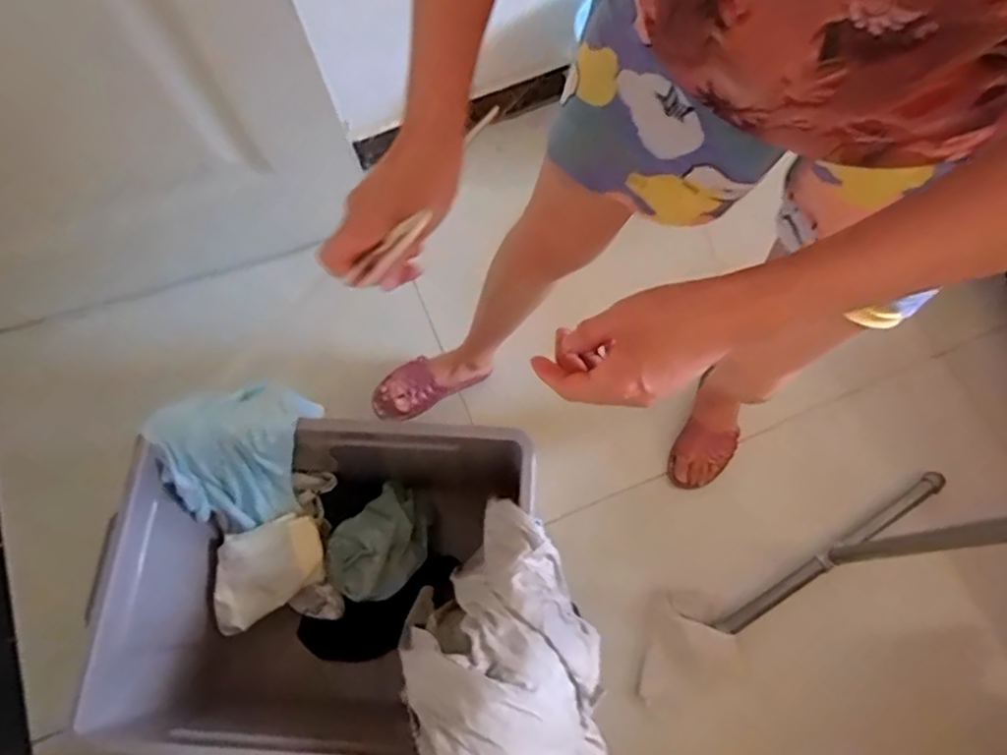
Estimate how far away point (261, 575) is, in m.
0.904
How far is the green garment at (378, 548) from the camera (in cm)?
95.4
